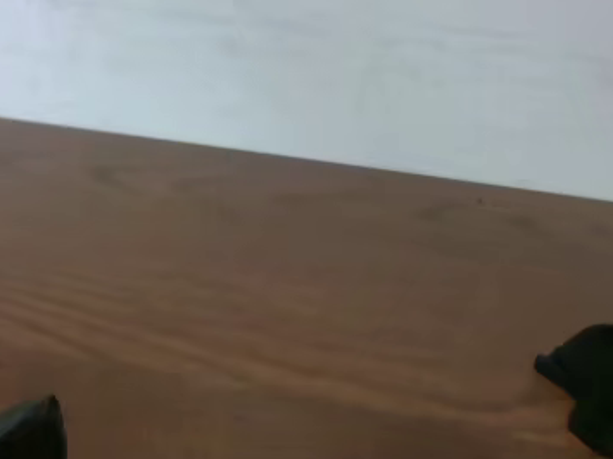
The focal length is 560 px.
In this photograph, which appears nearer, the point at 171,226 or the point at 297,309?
the point at 297,309

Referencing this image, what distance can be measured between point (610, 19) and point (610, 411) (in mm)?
352

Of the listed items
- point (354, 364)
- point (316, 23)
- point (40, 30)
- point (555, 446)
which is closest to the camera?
point (555, 446)

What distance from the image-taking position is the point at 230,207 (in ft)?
1.683

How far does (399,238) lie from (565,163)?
20.3cm

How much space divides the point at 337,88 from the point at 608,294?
1.037 ft

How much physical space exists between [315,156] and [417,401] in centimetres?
34.2

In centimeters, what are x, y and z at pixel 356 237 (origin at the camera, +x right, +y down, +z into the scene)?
(4.4, 0.7, 47.7)

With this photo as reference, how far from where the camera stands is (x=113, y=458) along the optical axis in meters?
0.284

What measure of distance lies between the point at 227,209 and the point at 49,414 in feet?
1.377

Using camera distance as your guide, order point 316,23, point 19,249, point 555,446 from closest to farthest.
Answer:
point 555,446
point 19,249
point 316,23

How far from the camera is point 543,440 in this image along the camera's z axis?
0.300 m

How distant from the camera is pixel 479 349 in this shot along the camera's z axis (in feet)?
1.188

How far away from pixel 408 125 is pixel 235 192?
187mm

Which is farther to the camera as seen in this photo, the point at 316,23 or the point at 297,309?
the point at 316,23

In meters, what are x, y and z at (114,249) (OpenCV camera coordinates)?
(-0.148, 0.016, 0.445)

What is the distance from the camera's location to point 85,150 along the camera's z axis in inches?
23.95

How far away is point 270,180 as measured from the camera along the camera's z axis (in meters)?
0.567

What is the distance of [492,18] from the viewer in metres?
0.501

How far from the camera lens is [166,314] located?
0.382 metres

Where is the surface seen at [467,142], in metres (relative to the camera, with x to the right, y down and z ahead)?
(0.163, -0.088, 0.560)

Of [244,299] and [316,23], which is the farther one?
[316,23]

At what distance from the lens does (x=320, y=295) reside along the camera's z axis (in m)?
0.405
